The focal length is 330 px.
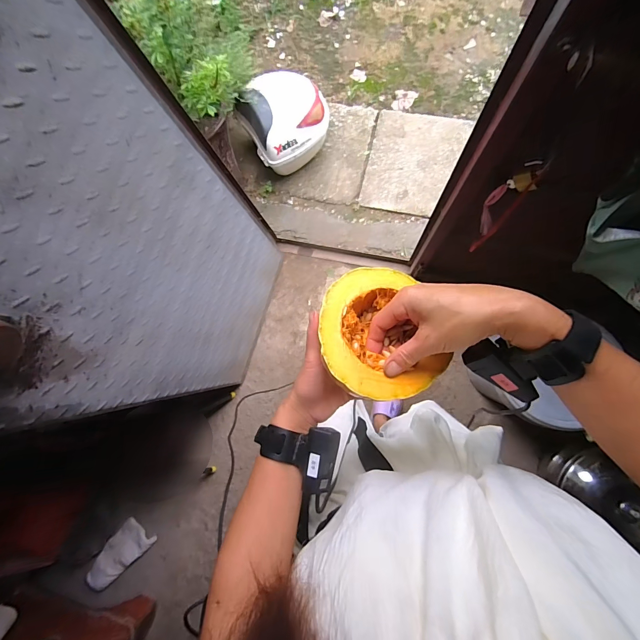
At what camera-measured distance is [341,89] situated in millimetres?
1761

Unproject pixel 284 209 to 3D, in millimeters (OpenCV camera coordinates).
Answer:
(-164, -515, 1551)

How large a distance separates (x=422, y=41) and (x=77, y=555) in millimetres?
2937

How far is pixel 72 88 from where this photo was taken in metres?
0.434

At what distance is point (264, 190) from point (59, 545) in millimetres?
1749

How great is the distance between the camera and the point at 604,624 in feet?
0.554

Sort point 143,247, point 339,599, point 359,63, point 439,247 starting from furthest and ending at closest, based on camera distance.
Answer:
point 359,63 > point 439,247 > point 143,247 > point 339,599

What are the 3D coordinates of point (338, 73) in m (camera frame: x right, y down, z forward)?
(0.101, -1.311, 1.771)

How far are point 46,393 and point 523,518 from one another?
2.139 ft

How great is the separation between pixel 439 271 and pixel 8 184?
1.452 metres

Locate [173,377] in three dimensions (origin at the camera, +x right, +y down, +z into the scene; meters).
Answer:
(-0.392, 0.154, 0.892)

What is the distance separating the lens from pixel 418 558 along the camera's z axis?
243mm

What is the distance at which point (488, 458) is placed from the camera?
45.1 cm

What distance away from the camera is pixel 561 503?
0.262 meters

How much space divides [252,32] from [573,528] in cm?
243.8

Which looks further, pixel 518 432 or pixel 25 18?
pixel 518 432

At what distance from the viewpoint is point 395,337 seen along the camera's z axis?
350mm

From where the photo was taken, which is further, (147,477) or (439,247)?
(147,477)

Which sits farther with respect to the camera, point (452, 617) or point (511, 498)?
point (511, 498)

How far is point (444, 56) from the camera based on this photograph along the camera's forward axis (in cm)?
173.7

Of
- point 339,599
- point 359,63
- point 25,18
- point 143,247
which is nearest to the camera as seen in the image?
point 339,599

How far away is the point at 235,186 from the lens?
38.67 inches

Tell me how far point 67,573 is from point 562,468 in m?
1.928
